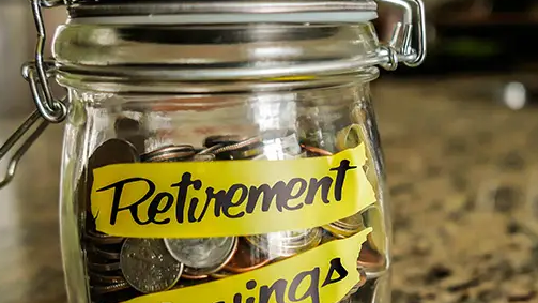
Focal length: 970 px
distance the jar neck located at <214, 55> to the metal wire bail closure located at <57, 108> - 2.6 in
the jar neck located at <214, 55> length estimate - 3.5 in
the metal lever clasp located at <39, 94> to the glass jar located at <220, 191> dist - 2.7 in
